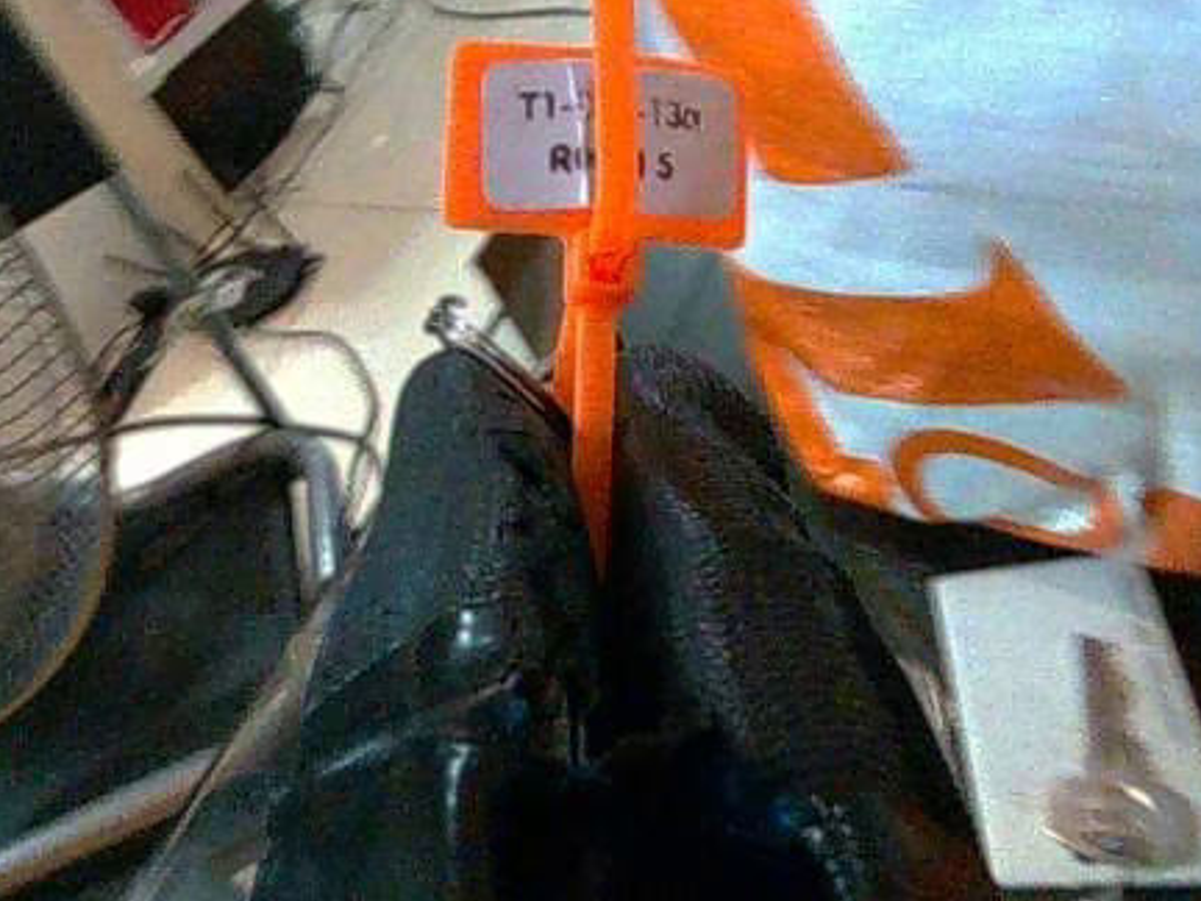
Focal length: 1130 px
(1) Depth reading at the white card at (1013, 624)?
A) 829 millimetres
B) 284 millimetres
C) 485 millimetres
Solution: B)
